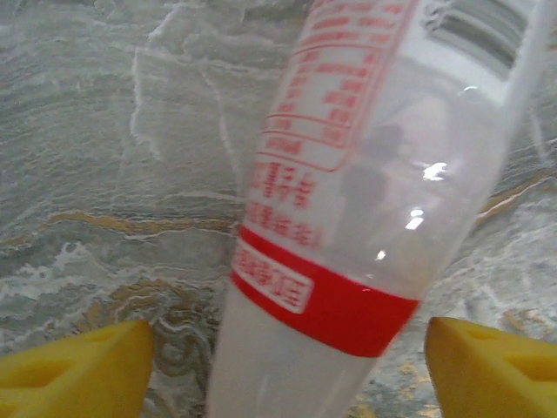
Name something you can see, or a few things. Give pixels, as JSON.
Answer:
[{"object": "red band", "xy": [350, 312]}]

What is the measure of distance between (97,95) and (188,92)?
29mm

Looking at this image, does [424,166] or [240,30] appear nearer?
[424,166]

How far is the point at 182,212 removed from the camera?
108mm

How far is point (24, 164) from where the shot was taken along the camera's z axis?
10.6 cm

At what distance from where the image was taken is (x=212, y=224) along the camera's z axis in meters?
0.109

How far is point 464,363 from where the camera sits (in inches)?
2.92

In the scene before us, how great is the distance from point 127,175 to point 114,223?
1.6 centimetres

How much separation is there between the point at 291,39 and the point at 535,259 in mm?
111

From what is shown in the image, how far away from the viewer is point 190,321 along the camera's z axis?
0.106 metres

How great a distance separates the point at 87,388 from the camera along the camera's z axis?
6.5cm

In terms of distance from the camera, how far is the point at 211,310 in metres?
0.107

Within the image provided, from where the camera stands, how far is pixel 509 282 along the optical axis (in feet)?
0.373

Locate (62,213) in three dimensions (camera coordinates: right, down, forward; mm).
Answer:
(-69, 1, 106)

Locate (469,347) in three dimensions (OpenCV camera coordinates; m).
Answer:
(0.040, 0.030, 0.072)

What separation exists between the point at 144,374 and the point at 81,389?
2.7cm

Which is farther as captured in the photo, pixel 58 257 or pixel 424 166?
pixel 58 257
